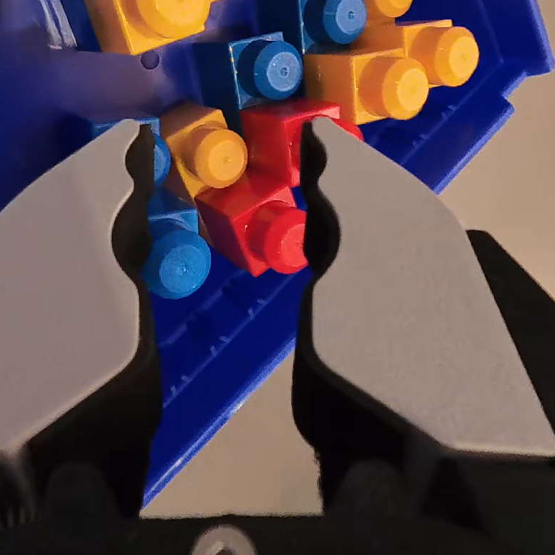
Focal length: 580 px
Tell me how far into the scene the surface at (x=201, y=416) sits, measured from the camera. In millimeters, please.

It's 247 millimeters away.

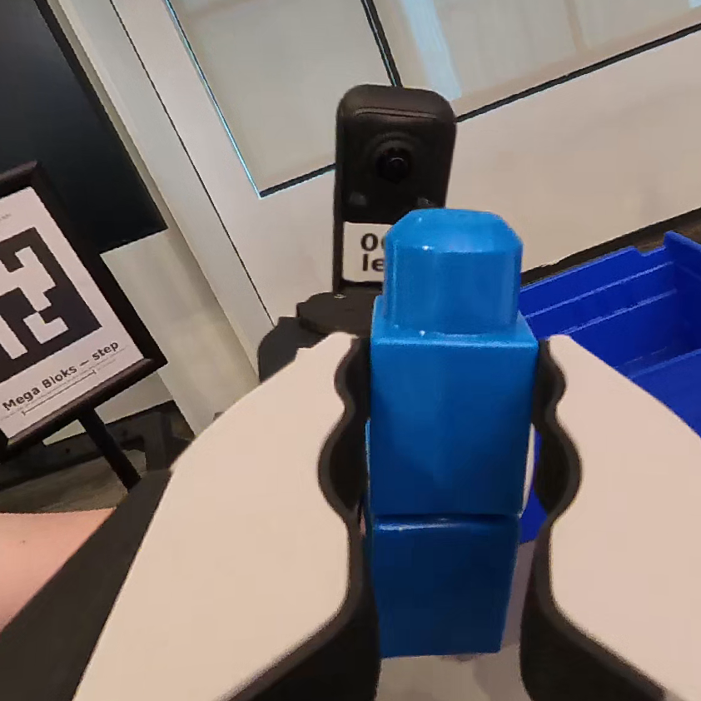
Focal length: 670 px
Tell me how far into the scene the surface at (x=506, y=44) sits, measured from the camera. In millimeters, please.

It's 2734 millimeters away.

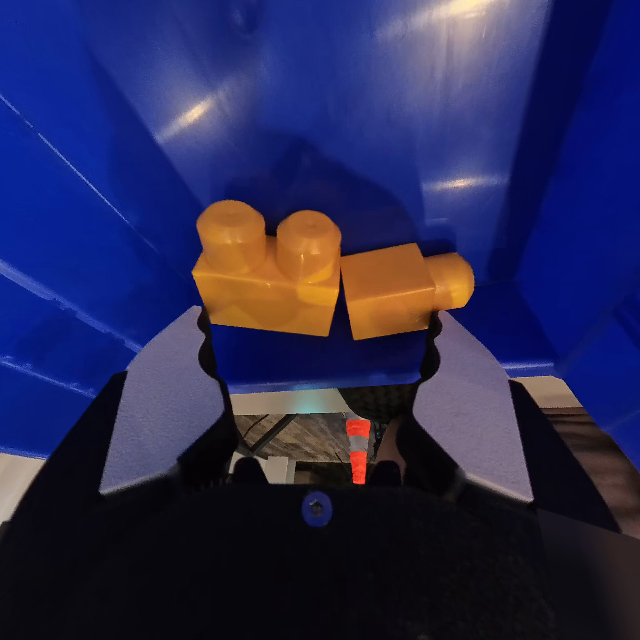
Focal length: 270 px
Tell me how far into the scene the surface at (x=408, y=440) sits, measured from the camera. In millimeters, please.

It's 72 millimeters away.

